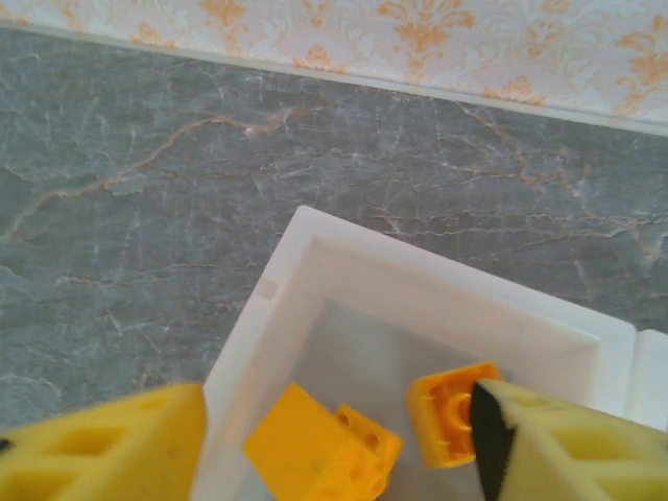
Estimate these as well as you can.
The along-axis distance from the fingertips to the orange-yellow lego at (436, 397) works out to 0.052 metres.
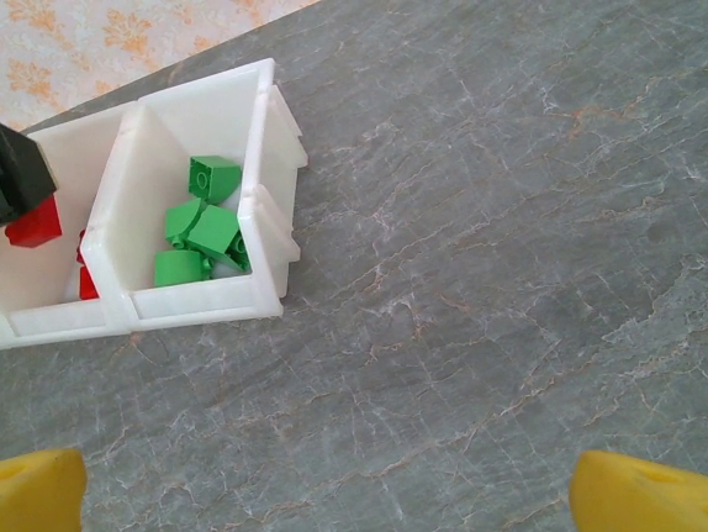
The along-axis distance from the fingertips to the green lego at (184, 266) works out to 0.259 metres.
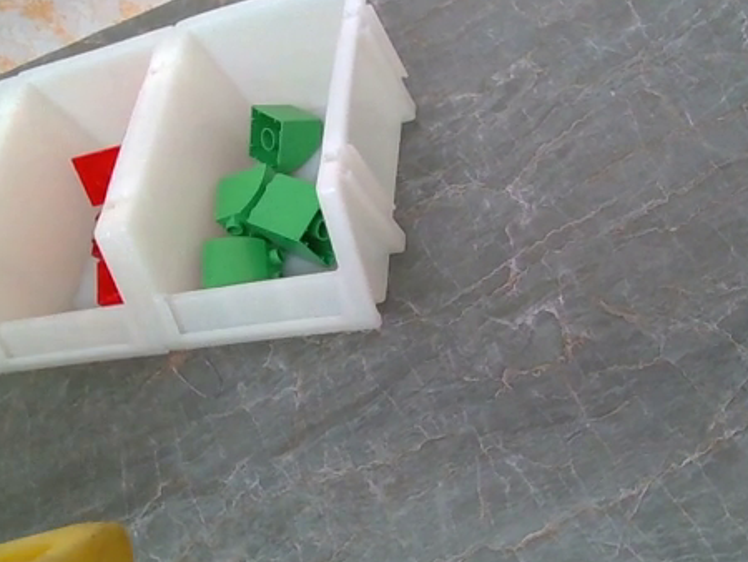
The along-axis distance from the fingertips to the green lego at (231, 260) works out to 0.248 metres.
